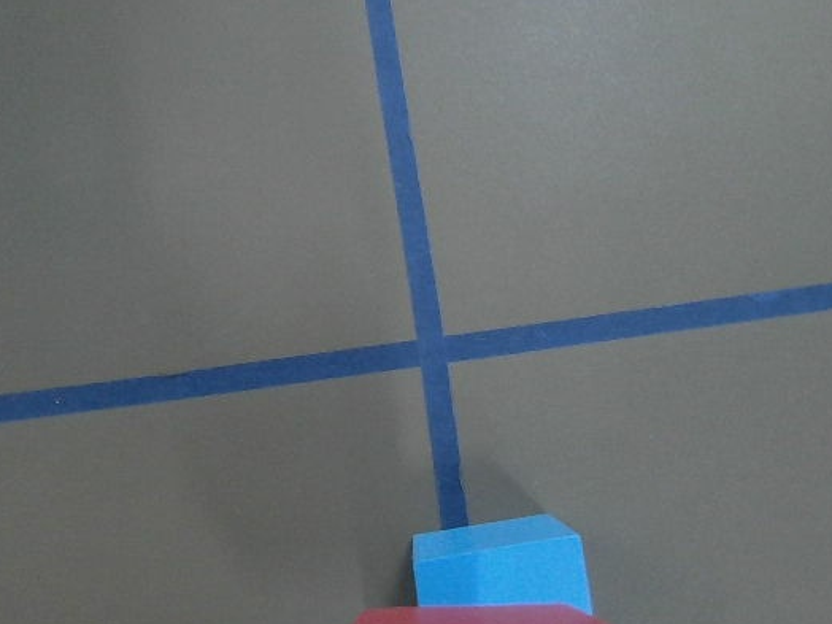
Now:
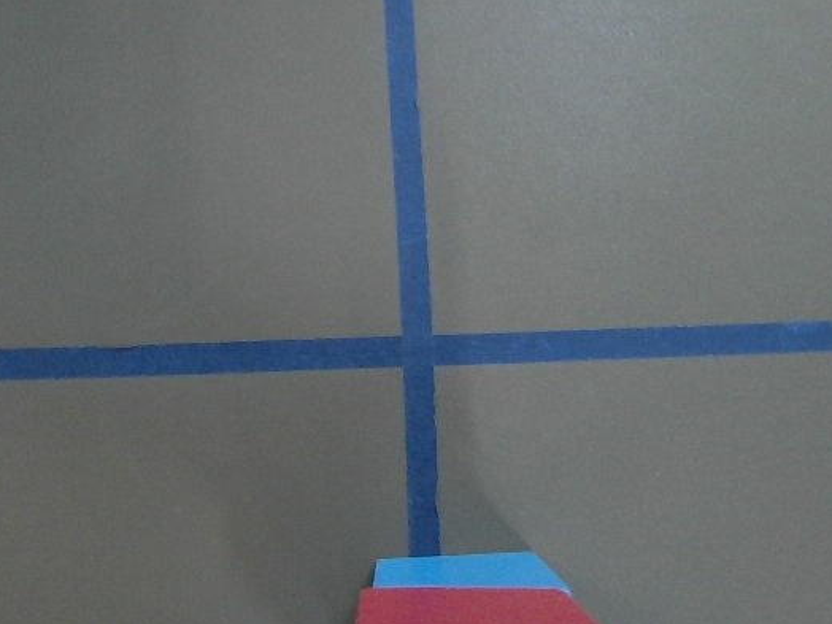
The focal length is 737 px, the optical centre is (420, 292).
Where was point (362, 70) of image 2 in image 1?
[359, 111]
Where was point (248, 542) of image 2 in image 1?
[302, 531]
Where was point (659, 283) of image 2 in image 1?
[637, 271]
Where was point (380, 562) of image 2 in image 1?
[416, 537]
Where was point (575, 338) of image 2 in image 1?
[568, 327]
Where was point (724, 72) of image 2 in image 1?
[676, 81]
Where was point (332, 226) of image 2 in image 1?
[347, 250]
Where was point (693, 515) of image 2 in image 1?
[686, 470]
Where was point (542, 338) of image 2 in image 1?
[539, 330]
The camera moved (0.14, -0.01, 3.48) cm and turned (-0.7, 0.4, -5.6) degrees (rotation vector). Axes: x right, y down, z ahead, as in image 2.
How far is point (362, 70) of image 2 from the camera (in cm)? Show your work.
In image 1: (359, 111)
Lens distortion: small
Without the rotation = (359, 111) rotated by (0.7, -0.4, 5.6) degrees = (372, 96)
Shift in y = 96 - 70 = 26 px
Pixels from centre = 96 - 292 = -196 px
Depth = (focal length · move down - pixels from centre · move ahead) / shift = (737 · (-0.01) - (-196) · 3.48) / 26 = (-7.37 - (-682.08)) / 26 = 674.71 / 26 = 26.0 cm
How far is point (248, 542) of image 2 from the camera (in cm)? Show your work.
In image 1: (302, 531)
Lens distortion: small
Without the rotation = (302, 531) rotated by (0.7, -0.4, 5.6) degrees = (275, 509)
Shift in y = 509 - 542 = -33 px
Pixels from centre = 509 - 292 = 217 px
Depth = (focal length · move down - pixels from centre · move ahead) / shift = (737 · (-0.01) - 217 · 3.48) / (-33) = (-7.37 - 755.16) / (-33) = -762.53 / (-33) = 23.1 cm
